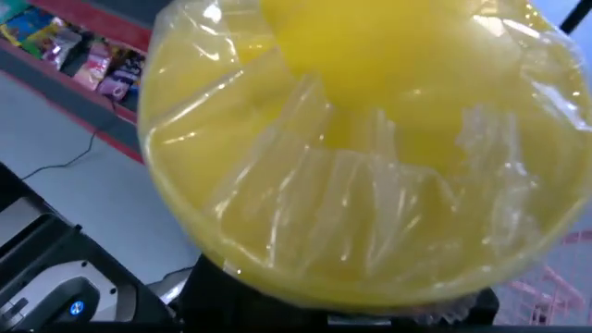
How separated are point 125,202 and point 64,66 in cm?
56.1

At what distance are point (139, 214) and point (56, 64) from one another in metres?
0.61

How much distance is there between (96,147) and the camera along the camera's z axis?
4.706 feet

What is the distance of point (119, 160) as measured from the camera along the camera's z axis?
1.37m

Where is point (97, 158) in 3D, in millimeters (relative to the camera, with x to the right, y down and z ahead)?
(-921, -38, 1410)

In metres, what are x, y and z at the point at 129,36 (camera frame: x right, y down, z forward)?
(-0.250, -0.195, 0.454)

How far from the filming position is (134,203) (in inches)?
50.31

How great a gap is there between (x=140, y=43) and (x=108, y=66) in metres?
0.65

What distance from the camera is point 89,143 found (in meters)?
1.46

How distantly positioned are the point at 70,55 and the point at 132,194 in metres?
0.57

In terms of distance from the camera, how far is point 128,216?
4.151ft

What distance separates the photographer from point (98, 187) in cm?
135.2

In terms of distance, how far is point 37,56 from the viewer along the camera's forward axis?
1086 millimetres

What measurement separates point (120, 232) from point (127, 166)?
290 millimetres

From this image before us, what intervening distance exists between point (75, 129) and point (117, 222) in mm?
604

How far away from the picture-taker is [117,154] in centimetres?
138.5

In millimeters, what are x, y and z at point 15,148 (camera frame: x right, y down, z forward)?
(-1383, -91, 1495)

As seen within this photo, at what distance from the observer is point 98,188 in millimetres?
1350
